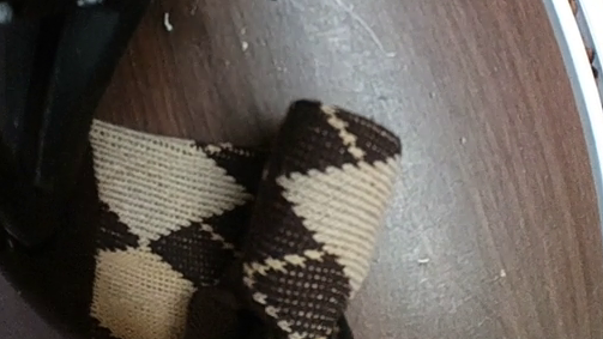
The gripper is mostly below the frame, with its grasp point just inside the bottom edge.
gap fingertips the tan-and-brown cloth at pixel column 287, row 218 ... 37 millimeters.
